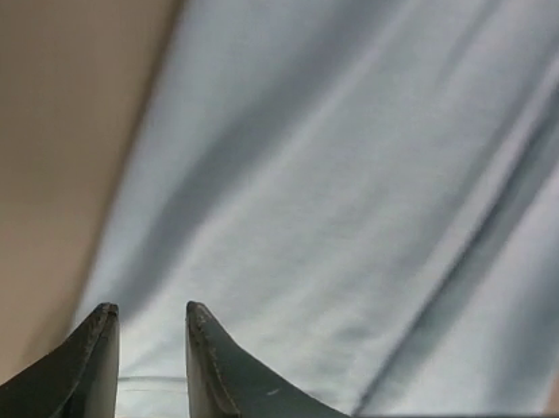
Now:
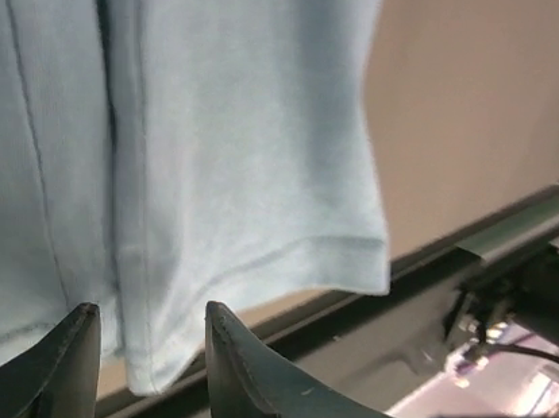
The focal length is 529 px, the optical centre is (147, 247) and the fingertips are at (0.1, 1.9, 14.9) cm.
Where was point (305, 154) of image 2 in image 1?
[500, 382]
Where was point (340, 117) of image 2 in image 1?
[536, 372]
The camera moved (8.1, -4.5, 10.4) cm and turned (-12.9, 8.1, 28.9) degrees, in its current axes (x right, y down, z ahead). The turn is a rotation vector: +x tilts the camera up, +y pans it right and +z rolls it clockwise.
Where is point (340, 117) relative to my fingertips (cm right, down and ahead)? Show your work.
Match in image 1: (536, 372)
Lens distortion: too large to triangulate
Estimated depth ~ 16.9 cm
Right of the camera = (x - centre x) * depth / focal length = (340 - 147) * 16.9 / 529 = 6.2 cm
Down from the camera = (y - centre y) * depth / focal length = (117 - 247) * 16.9 / 529 = -4.2 cm
From the fingertips = (right, down, depth) - fingertips = (6.2, -4.2, 16.9) - (0.1, 1.9, 14.9) = (6.1, -6.1, 2.0) cm
Between the fingers? no
